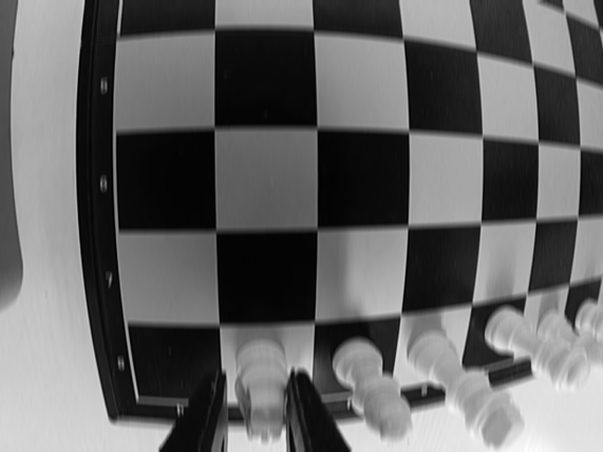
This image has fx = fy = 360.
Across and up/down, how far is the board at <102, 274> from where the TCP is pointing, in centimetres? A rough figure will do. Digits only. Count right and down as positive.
-5, -2
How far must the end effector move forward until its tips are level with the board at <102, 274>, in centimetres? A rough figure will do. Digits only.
3
